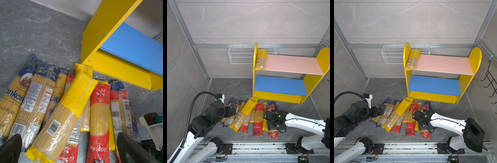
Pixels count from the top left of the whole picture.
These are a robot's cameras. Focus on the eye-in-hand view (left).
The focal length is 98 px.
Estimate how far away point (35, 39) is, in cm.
42.7
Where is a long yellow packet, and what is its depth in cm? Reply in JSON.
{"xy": [66, 110], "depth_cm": 30.5}
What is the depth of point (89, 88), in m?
0.361
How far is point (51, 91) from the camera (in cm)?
33.6
